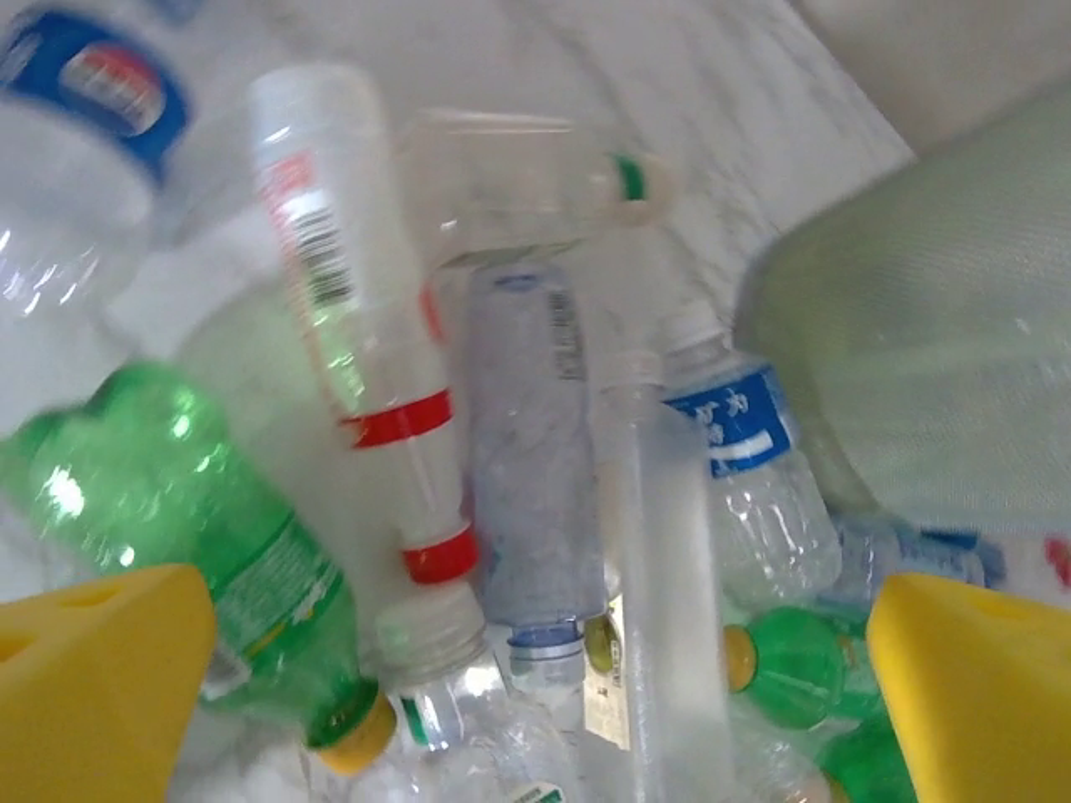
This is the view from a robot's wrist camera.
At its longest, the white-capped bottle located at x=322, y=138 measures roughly eight inches.
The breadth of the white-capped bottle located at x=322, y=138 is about two inches.
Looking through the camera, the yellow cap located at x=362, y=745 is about nine inches away.
